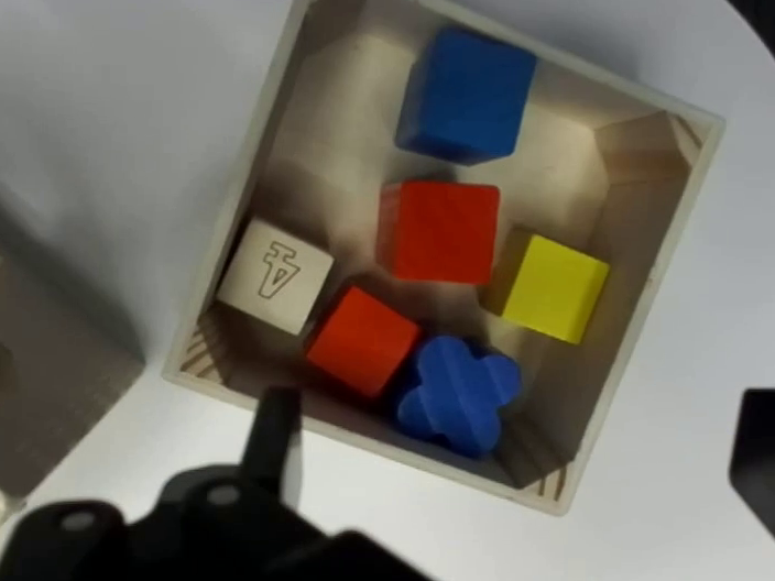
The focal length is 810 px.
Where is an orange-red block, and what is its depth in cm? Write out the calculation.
Location: (448, 234)
Edges: (434, 280), (441, 182)
Size in pixels = sqrt((441 - 434)**2 + (280 - 182)**2) = 98 px
Real size ~ 2.9 cm
Depth = focal length * real size / size in pixels = 810 * 2.9 / 98 = 24.0 cm
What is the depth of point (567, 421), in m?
0.27
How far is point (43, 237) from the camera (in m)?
0.29
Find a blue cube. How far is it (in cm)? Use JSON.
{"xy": [470, 94], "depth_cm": 23.7}
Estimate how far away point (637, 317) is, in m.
0.25
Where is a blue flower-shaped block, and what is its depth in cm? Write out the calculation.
Location: (460, 398)
Edges: (406, 375), (500, 414)
Size in pixels = sqrt((500 - 406)**2 + (414 - 375)**2) = 102 px
Real size ~ 3.3 cm
Depth = focal length * real size / size in pixels = 810 * 3.3 / 102 = 26.2 cm
